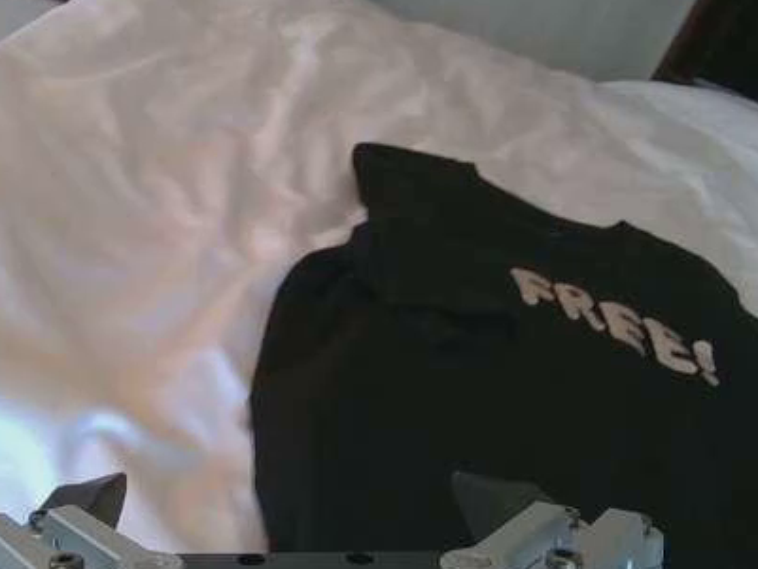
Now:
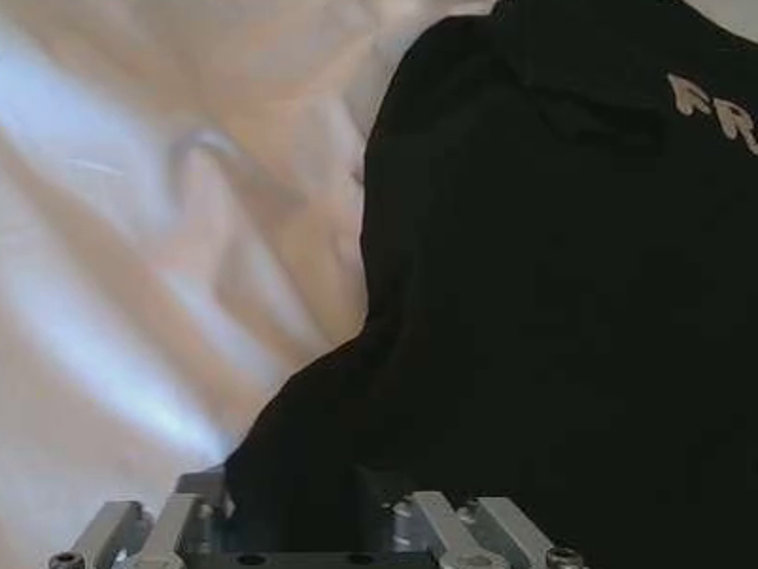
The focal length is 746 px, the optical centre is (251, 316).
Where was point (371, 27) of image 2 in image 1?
[244, 268]
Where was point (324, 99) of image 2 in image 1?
[206, 351]
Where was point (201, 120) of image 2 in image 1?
[92, 398]
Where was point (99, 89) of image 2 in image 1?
out of view
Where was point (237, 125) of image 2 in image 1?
[127, 392]
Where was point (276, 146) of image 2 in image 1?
[166, 406]
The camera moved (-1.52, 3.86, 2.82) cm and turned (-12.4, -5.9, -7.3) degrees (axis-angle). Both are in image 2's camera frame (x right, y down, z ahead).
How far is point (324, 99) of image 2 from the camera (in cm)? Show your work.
In image 1: (206, 351)
Lens distortion: small
Without the rotation = (206, 351) rotated by (12.4, 5.9, 7.3) degrees = (289, 187)
Disparity in y = 187 - 99 = 88 px
Pixels from centre = 187 - 316 = -129 px
Depth = (focal length * move down - pixels from centre * move ahead) / disparity = (746 * 3.86 - (-129) * 2.82) / 88 = (2879.56 - (-363.78)) / 88 = 3243.34 / 88 = 36.9 cm
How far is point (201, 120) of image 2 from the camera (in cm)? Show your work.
In image 1: (92, 398)
Lens distortion: small
Without the rotation = (92, 398) rotated by (12.4, 5.9, 7.3) degrees = (172, 220)
Disparity in y = 220 - 120 = 100 px
Pixels from centre = 220 - 316 = -96 px
Depth = (focal length * move down - pixels from centre * move ahead) / disparity = (746 * 3.86 - (-96) * 2.82) / 100 = (2879.56 - (-270.72)) / 100 = 3150.28 / 100 = 31.5 cm
